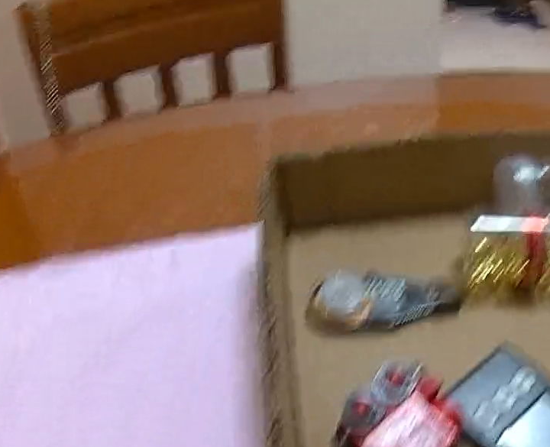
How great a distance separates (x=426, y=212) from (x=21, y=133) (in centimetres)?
217.9

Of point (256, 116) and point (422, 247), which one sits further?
point (256, 116)

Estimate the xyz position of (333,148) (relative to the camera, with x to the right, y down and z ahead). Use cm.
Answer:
(3.6, -4.9, 36.5)

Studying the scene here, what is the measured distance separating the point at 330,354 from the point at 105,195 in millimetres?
288

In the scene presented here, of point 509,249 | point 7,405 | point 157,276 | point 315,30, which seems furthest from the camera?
point 315,30

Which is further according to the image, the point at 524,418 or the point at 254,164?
the point at 254,164

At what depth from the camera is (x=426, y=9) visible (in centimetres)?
201.9

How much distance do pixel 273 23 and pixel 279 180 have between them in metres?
0.505

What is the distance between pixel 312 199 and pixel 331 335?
10.6cm

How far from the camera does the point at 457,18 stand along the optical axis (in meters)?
3.157

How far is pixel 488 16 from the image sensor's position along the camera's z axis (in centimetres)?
320.4

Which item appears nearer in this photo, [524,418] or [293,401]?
[524,418]

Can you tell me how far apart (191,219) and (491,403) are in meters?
0.275

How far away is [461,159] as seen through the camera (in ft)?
1.208

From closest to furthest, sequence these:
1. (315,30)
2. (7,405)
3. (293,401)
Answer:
(293,401)
(7,405)
(315,30)

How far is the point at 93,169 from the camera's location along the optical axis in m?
0.545

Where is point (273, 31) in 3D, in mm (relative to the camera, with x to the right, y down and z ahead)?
(-12, -282, 807)

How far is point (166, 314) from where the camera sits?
364 millimetres

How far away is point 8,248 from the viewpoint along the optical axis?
0.466 m

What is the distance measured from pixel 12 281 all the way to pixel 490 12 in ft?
11.495

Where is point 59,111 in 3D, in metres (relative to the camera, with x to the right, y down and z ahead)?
(-0.324, -0.176, 0.801)

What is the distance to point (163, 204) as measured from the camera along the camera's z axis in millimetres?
470

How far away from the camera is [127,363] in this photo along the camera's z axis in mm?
336
